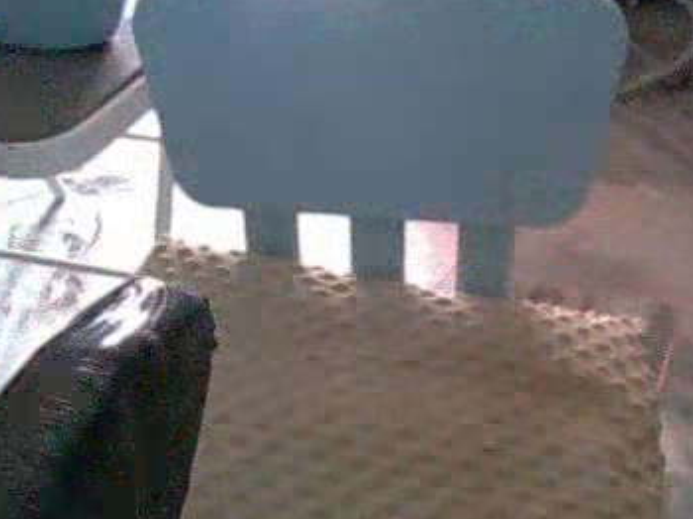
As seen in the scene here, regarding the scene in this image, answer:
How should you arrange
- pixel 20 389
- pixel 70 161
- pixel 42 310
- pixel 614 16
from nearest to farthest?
pixel 20 389
pixel 614 16
pixel 70 161
pixel 42 310

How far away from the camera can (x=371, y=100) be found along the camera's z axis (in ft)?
1.863

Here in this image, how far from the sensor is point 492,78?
54.4 centimetres

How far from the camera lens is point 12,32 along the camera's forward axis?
982 mm

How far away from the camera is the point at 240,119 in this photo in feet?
1.952

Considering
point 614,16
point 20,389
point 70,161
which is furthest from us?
point 70,161

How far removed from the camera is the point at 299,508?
1.614ft

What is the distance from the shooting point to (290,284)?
0.627 meters

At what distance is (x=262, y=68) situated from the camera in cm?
57.4

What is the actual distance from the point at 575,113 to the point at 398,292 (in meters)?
0.188

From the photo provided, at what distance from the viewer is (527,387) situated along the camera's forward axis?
54.2 cm

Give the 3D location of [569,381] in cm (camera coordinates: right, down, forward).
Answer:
(15.5, 8.4, 54.3)

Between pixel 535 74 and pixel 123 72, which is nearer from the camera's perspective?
pixel 535 74

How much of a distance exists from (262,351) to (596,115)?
0.287 meters

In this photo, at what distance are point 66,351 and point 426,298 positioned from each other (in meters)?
0.540

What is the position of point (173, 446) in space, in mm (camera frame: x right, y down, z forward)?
(-19, 21, 92)

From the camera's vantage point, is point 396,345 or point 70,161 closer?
point 396,345

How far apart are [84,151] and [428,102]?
45.1 cm

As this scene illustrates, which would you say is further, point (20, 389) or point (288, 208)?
point (288, 208)

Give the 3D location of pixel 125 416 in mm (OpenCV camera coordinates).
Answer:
(-20, 15, 77)

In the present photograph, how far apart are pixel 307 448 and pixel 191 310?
1.430 ft

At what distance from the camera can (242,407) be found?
544 millimetres

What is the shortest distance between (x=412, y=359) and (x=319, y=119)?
0.184 meters
